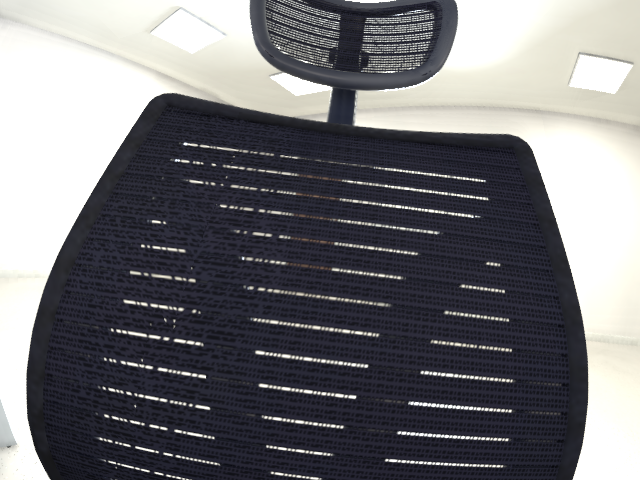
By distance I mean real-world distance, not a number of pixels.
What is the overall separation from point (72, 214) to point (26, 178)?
70.7cm

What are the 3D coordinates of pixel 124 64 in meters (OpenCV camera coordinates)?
(-2.403, -2.157, 2.658)

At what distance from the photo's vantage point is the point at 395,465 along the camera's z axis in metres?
0.17

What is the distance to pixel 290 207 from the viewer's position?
0.28 metres

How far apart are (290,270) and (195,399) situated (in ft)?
0.42

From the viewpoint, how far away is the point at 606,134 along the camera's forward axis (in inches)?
88.91

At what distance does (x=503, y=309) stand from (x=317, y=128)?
271 millimetres

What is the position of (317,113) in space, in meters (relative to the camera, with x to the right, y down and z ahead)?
(-0.040, -1.999, 4.420)

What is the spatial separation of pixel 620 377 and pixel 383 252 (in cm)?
284.1

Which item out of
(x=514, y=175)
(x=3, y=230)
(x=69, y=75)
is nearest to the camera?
(x=514, y=175)

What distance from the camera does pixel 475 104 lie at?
3.15 meters

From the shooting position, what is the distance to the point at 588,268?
2426 mm

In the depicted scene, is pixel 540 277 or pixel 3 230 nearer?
pixel 540 277

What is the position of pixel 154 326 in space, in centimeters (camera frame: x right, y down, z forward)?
(-12.5, 6.5, 19.4)

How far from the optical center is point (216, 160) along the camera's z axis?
0.937 feet

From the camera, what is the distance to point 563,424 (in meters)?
0.14

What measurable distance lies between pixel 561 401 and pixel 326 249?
0.24 m

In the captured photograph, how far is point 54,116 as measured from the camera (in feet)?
6.89

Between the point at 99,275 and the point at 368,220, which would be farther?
the point at 368,220

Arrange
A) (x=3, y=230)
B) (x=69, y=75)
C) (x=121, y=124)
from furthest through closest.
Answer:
(x=121, y=124) > (x=69, y=75) > (x=3, y=230)

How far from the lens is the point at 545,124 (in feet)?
8.89

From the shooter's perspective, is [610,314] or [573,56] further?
[610,314]

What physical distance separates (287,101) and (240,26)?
5.973 feet
